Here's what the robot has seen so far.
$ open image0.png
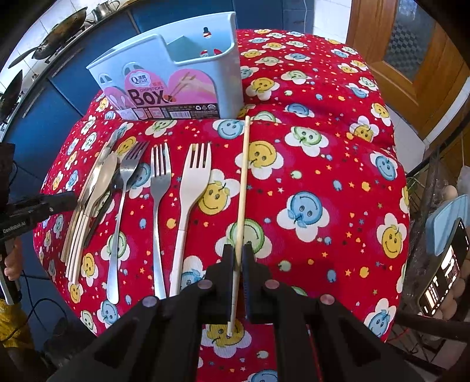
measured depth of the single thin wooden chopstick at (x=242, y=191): 139mm
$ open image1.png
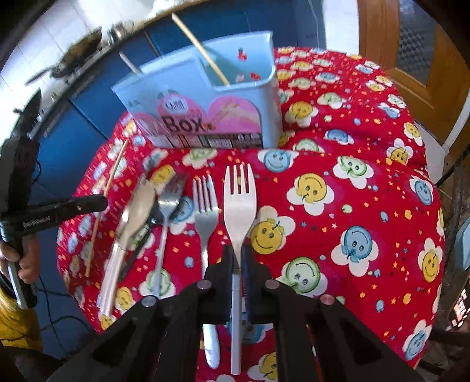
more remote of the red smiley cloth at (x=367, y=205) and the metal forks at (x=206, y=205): The metal forks
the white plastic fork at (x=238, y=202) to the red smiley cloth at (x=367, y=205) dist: 110mm
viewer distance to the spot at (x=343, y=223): 123mm
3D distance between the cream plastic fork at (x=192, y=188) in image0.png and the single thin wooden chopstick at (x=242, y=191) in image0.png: 42mm
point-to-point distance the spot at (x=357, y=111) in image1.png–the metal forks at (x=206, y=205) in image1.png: 213mm
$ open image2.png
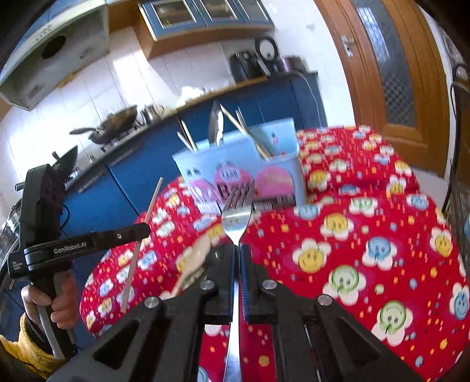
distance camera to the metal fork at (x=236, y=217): 125mm
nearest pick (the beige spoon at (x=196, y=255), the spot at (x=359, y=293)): The spot at (x=359, y=293)
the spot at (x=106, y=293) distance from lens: 222mm
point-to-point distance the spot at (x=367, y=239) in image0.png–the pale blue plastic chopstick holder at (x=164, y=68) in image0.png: 232mm
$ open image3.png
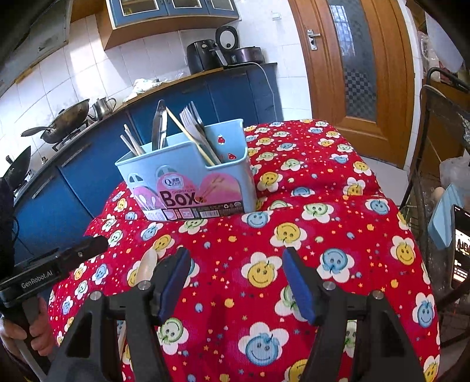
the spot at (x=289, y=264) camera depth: 104mm
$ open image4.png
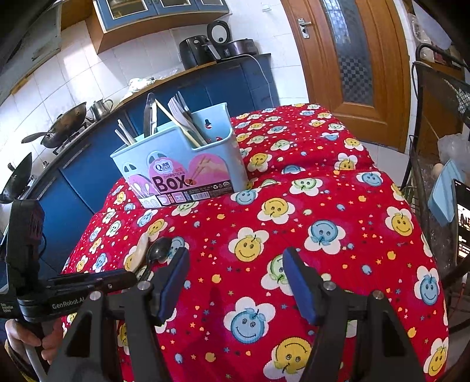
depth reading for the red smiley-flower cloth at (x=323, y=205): 174mm
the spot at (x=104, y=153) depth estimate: 596mm
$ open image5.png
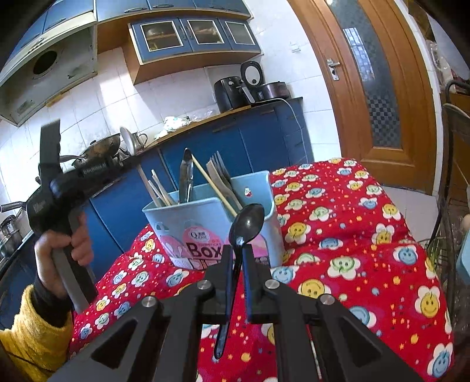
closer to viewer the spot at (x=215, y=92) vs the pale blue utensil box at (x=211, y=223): The pale blue utensil box at (x=211, y=223)
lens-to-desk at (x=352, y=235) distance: 218mm
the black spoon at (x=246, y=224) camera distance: 135mm
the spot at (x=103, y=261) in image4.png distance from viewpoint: 222mm
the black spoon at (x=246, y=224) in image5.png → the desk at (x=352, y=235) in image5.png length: 183mm
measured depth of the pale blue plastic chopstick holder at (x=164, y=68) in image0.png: 123mm
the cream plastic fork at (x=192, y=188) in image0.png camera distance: 148mm
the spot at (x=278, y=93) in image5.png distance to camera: 1210mm
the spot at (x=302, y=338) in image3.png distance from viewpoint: 107mm
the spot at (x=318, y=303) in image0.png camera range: 60mm
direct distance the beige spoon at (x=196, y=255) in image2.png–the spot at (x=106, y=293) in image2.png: 191mm
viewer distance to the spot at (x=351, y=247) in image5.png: 200mm
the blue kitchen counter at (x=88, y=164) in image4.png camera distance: 553mm
